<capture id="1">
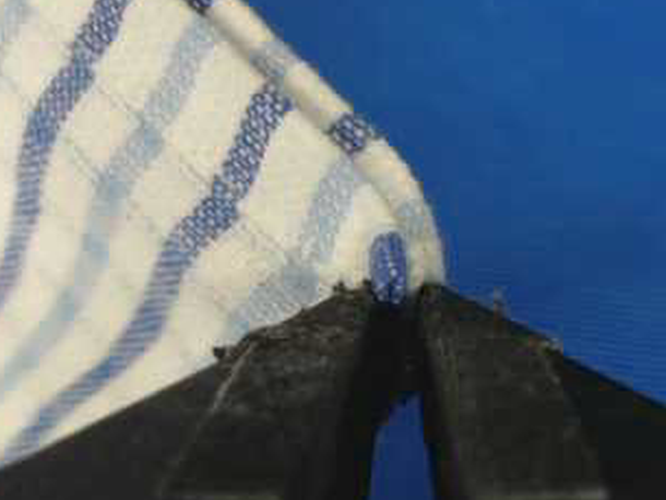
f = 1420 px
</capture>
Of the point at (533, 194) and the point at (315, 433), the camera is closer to the point at (315, 433).
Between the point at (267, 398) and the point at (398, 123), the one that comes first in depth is the point at (267, 398).
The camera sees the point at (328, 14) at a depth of 30.2 cm.
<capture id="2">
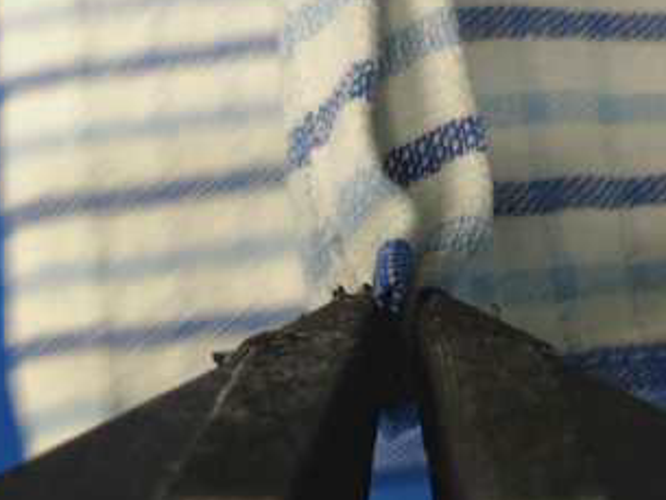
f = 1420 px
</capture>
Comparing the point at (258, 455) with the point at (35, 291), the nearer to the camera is the point at (258, 455).
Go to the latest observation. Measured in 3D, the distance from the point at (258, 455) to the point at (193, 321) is 16.0 cm.
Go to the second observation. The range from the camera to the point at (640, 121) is 24.0 cm.
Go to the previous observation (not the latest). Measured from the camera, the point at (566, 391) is 11.2 cm away.
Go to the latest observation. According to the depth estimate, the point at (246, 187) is 26.7 cm from the camera.
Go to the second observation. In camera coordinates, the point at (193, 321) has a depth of 25.8 cm.
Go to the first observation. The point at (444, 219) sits 27.8 cm from the camera.
